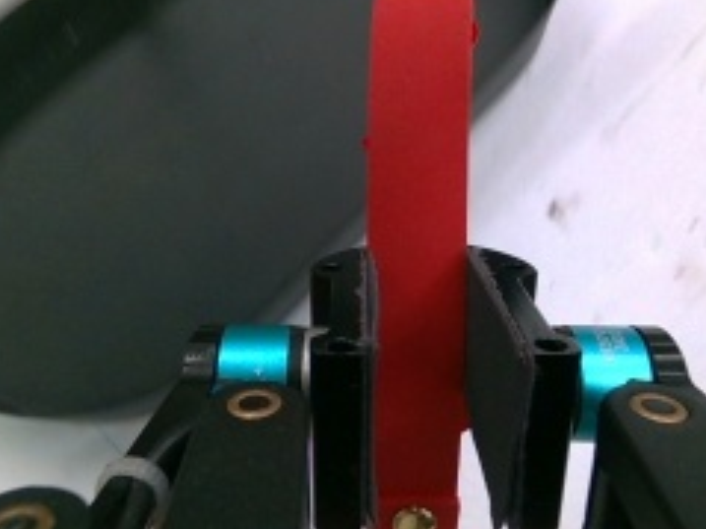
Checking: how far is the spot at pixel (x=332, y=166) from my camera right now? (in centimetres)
approx. 24.7 cm

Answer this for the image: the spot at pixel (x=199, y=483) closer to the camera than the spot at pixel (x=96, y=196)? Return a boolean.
true

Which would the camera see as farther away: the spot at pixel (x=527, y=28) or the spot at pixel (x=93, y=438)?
the spot at pixel (x=527, y=28)

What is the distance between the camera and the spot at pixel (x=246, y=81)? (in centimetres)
approx. 26.0 cm

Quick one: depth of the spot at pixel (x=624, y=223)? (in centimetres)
approx. 24.0 cm

